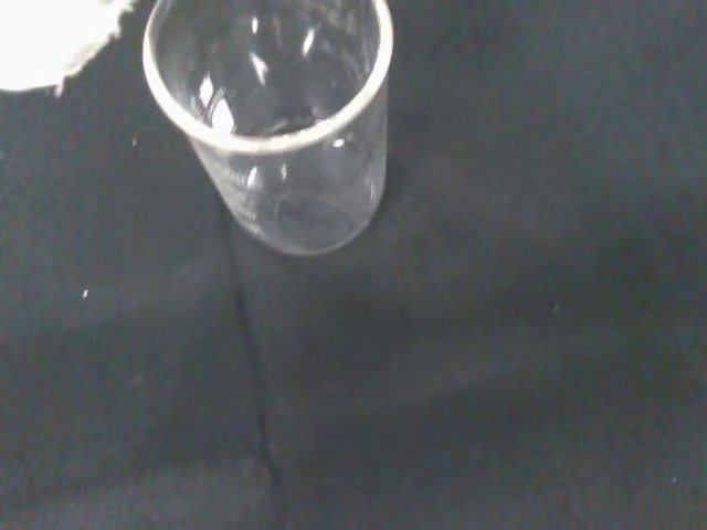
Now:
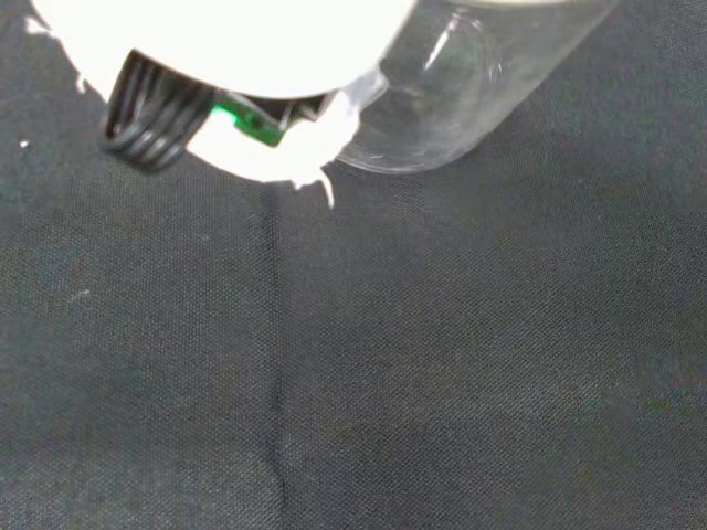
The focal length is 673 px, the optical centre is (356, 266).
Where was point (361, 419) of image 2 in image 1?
[314, 426]
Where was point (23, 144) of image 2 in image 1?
[83, 293]
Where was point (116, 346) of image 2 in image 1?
[160, 409]
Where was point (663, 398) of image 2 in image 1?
[517, 374]
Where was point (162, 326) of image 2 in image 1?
[184, 391]
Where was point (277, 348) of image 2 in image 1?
[256, 391]
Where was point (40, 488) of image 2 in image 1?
[133, 499]
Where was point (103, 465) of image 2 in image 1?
[165, 480]
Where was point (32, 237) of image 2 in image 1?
[100, 352]
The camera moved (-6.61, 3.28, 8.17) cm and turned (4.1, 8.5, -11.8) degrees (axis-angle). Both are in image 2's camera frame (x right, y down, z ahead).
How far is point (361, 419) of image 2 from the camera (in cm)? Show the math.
Match in image 1: (314, 426)
Lens distortion: small
Without the rotation = (314, 426) rotated by (-4.1, -8.5, 11.8) degrees = (172, 459)
Shift in x = 172 - 361 = -189 px
Pixels from centre = 172 - 356 = -184 px
Depth = (focal length * move right - pixels from centre * move ahead) / shift = (673 * (-6.61) - (-184) * 8.17) / (-189) = (-4448.53 - (-1503.28)) / (-189) = -2945.25 / (-189) = 15.6 cm
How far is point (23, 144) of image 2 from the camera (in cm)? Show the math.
Match in image 1: (83, 293)
Lens distortion: small
Without the rotation = (83, 293) rotated by (-4.1, -8.5, 11.8) degrees = (-47, 273)
Shift in y = 273 - 144 = 129 px
Pixels from centre = 273 - 266 = 7 px
Depth = (focal length * move down - pixels from centre * move ahead) / shift = (673 * 3.28 - 7 * 8.17) / 129 = (2207.44 - 57.19) / 129 = 2150.25 / 129 = 16.7 cm
